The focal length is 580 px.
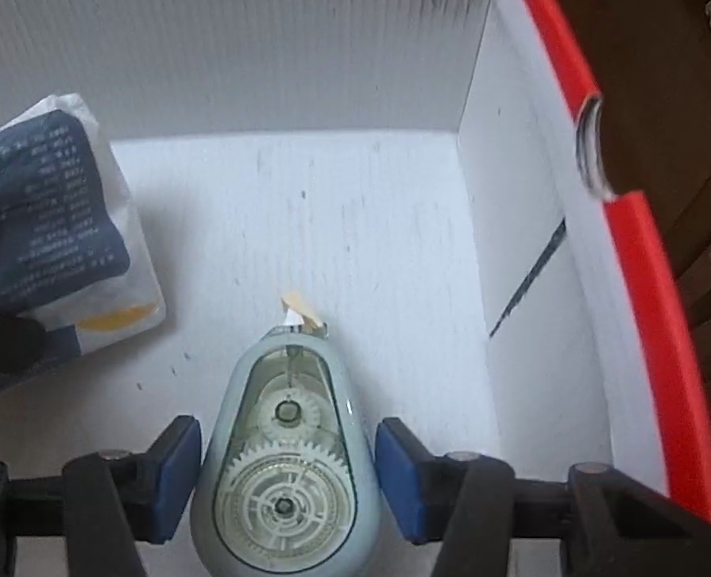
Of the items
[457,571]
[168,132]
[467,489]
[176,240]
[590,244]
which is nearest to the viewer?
[457,571]

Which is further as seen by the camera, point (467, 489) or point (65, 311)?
point (65, 311)

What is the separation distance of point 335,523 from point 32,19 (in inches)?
7.96

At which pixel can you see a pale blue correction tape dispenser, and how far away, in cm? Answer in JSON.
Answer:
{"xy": [284, 486], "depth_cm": 12.5}

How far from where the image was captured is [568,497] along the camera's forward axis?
0.087 metres

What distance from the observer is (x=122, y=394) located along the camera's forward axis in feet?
0.640

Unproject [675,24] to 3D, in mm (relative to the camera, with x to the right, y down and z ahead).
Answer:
(1077, -858, 1606)

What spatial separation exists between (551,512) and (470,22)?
0.584ft

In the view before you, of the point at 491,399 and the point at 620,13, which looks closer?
the point at 491,399

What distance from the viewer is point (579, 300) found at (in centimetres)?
13.5

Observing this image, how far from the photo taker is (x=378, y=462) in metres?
0.130

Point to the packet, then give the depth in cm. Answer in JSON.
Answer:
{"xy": [43, 220], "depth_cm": 15.1}

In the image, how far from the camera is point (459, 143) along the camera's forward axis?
0.834 ft

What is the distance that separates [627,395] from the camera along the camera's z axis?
0.358 feet

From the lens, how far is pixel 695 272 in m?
0.501

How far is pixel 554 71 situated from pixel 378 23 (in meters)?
0.085

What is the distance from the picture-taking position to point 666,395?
9.9cm

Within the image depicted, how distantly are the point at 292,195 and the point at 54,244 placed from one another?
10.6 cm

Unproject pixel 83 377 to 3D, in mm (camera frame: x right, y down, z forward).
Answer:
(-97, 32, 196)
